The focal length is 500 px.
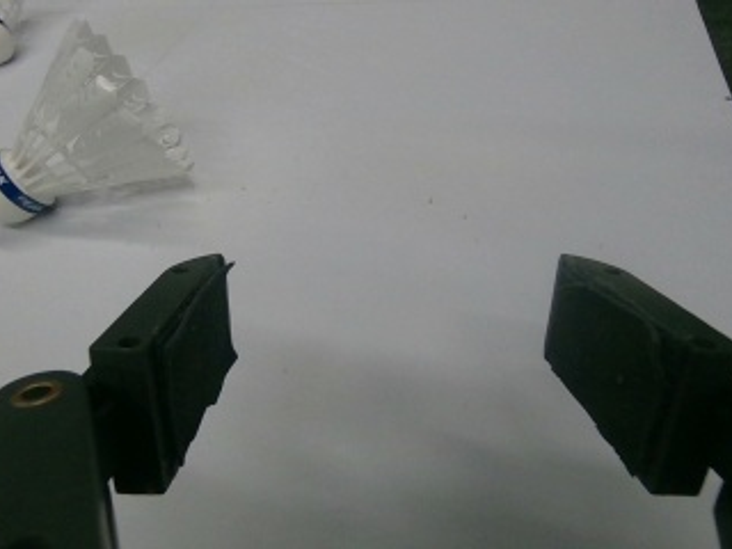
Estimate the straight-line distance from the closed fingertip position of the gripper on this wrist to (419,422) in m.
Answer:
0.035

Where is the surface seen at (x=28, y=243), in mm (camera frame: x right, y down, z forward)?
(-131, -12, 188)

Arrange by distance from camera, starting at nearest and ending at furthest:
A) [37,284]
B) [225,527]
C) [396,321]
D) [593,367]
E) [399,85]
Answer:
[593,367] → [225,527] → [396,321] → [37,284] → [399,85]

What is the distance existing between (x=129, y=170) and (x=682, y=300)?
0.190 m

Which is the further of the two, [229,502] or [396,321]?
[396,321]

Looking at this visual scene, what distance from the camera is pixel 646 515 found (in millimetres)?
108

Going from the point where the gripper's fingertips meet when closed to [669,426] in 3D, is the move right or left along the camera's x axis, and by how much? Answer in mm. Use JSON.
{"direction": "right", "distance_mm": 37}

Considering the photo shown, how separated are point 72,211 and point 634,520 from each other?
0.214 m

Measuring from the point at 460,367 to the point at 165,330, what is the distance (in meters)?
0.086

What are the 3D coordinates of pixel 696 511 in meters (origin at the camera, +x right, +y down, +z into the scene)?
(0.070, 0.050, 0.107)

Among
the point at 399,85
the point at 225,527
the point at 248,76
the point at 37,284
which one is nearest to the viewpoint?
the point at 225,527

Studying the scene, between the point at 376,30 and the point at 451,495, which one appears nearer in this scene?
the point at 451,495

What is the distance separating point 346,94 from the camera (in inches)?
9.13

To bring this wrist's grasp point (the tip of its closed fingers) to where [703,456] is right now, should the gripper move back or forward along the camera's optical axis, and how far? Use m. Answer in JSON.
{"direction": "back", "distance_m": 0.042}

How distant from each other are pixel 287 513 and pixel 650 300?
0.089 m

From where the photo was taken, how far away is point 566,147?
0.623 ft

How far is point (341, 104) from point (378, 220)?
0.080m

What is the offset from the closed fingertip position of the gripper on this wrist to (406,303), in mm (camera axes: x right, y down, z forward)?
(7, 2, 38)

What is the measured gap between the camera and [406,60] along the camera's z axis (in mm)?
247

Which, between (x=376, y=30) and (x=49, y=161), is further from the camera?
(x=376, y=30)

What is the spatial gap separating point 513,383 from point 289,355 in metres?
0.062

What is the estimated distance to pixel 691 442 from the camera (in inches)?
2.77

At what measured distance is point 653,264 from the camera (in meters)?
0.151

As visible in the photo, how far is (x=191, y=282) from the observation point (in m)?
0.084

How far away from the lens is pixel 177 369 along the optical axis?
72 millimetres

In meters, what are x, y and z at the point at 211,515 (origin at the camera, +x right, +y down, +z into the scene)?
(-0.037, 0.057, 0.116)

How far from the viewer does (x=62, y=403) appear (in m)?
0.062
